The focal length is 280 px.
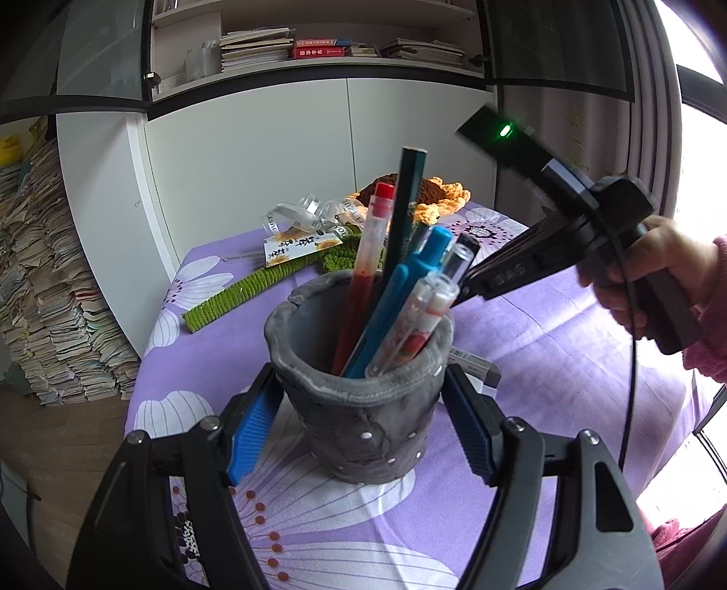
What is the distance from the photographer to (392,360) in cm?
8.9

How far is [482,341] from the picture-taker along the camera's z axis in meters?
0.22

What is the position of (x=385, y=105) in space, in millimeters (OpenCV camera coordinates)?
(52, -506, 611)

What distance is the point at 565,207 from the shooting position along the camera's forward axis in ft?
0.37

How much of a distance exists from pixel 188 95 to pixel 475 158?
0.87 m

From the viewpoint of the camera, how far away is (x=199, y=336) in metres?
0.24

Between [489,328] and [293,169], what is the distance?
0.60 m

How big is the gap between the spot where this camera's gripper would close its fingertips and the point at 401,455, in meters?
0.04

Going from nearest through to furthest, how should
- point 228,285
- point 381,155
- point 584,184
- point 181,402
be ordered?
point 584,184 < point 181,402 < point 228,285 < point 381,155

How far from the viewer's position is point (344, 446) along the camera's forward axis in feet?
0.31

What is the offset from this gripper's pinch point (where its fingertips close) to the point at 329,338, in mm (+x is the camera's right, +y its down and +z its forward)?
(-17, -15, 1)

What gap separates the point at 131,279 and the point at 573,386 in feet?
2.77

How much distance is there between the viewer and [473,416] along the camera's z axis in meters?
0.08

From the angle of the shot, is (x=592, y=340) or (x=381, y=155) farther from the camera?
(x=381, y=155)

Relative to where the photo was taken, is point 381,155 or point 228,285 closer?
point 228,285

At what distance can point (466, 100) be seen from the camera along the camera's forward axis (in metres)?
0.67

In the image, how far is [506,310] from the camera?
9.69 inches

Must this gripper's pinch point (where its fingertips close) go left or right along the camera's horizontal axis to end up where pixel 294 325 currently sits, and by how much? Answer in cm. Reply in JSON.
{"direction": "left", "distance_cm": 2.9}

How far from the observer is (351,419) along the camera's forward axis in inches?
3.18

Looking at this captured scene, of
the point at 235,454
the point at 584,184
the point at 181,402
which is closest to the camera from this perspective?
the point at 235,454

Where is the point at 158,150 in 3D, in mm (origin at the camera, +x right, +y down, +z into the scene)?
(-490, -346, 454)

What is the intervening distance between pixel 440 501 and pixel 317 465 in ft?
0.24

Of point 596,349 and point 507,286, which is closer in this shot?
point 507,286

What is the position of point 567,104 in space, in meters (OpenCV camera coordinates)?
(0.594, -0.568, 0.502)

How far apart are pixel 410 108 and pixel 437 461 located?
2.616 ft

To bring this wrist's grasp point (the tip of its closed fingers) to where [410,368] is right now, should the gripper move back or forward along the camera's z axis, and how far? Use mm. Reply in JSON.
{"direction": "back", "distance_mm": 49}
